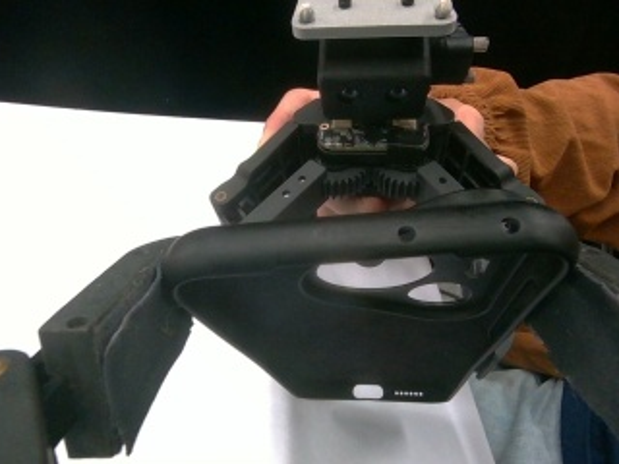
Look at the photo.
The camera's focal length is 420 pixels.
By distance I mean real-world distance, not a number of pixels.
The Euclidean distance from pixel (457, 124) to pixel (577, 269) measures 0.123 meters.
Comparing how far pixel (105, 145) and pixel (293, 312) are from the camera, the farther is pixel (105, 145).
Looking through the camera, pixel (577, 269) is about 0.076 meters away.
For pixel (265, 287) versus pixel (594, 99), the deeper object is pixel (594, 99).
The depth of pixel (457, 124) is 0.185 meters.
